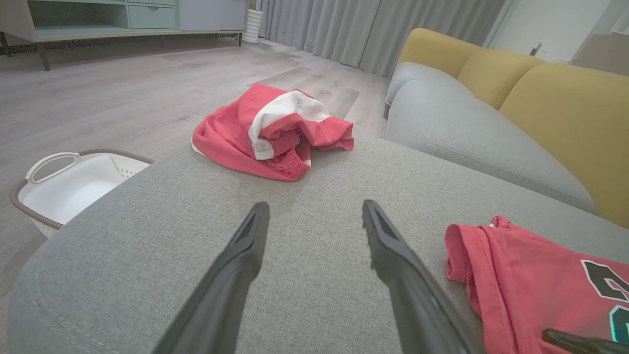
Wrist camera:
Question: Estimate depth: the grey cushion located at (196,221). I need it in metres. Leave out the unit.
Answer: 0.221

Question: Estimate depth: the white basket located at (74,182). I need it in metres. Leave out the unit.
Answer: 0.536

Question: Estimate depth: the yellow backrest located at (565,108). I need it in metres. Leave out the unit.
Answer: 0.935

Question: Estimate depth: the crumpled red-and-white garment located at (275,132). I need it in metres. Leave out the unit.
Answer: 0.237

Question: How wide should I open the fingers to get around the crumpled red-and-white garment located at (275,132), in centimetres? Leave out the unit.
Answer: 9.8

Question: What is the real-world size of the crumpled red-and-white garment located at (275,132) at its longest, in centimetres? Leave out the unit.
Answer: 22.0

